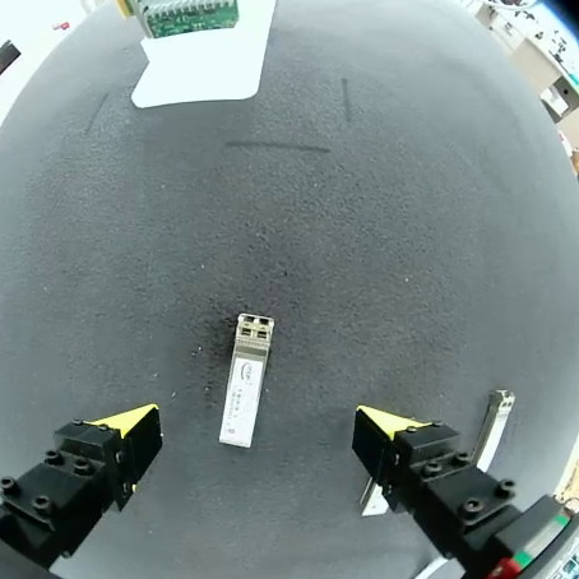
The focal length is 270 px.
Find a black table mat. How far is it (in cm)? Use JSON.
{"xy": [373, 230], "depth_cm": 11.4}
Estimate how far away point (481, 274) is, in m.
0.110
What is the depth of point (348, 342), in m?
0.113
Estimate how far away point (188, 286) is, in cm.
11.7
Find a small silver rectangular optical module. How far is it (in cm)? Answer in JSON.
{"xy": [244, 383], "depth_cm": 10.7}
